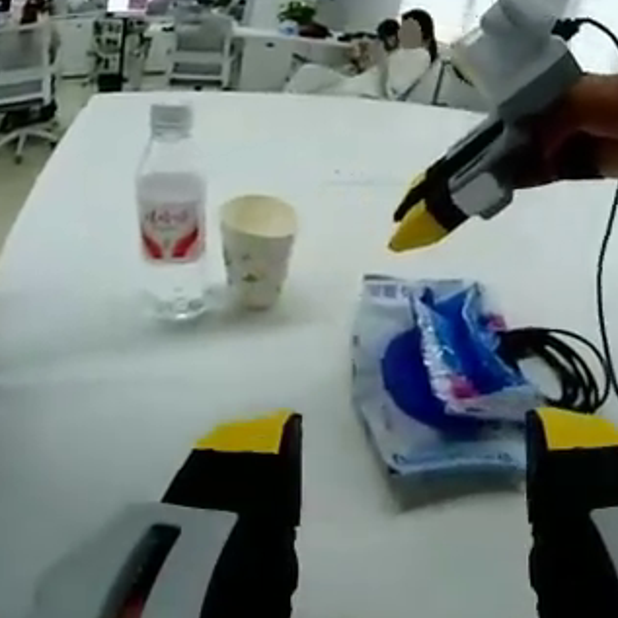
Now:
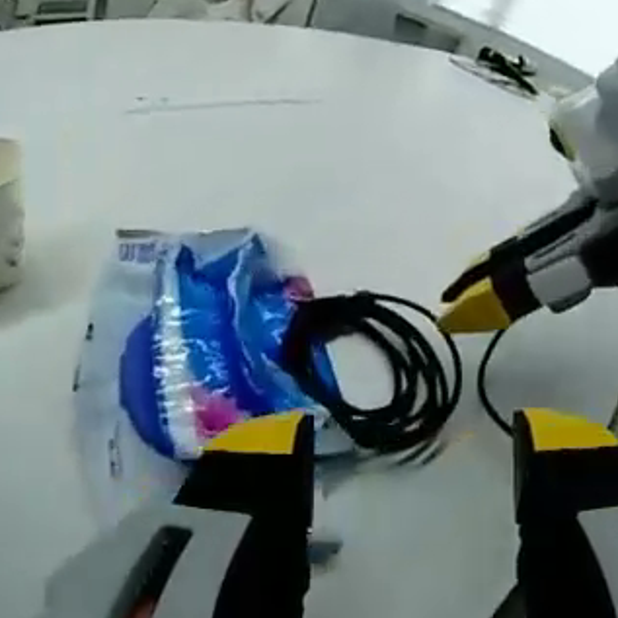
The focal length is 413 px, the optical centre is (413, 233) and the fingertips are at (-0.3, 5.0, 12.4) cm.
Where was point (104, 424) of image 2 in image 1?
[377, 398]
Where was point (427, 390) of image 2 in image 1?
[583, 400]
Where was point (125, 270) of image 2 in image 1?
[378, 302]
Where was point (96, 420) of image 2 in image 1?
[372, 395]
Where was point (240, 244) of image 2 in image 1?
[464, 289]
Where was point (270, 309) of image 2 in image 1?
[484, 333]
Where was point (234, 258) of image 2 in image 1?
[463, 298]
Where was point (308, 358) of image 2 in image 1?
[516, 368]
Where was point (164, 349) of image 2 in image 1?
[427, 350]
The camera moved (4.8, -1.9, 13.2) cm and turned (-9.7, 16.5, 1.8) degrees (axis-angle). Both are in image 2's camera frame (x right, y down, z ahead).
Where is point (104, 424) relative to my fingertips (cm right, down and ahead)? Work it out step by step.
Match in image 1: (377, 398)
Lens distortion: too large to triangulate
Depth ≈ 14.4 cm
Right of the camera ≈ -15.2 cm
Down from the camera ≈ 9.4 cm
Offset = (right, down, depth) - fingertips = (-15.2, 9.4, 14.4) - (-0.3, 5.0, 12.4) = (-14.9, 4.4, 2.0) cm
If I closed now, would that point be between the fingertips? no
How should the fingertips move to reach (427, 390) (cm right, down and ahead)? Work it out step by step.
Match in image 1: (583, 400)
Lens distortion: too large to triangulate
Depth ≈ 24.8 cm
Right of the camera ≈ 0.9 cm
Down from the camera ≈ 10.0 cm
Offset = (right, down, depth) - fingertips = (0.9, 10.0, 24.8) - (-0.3, 5.0, 12.4) = (1.2, 5.0, 12.4) cm
If I closed now, would that point be between the fingertips? no
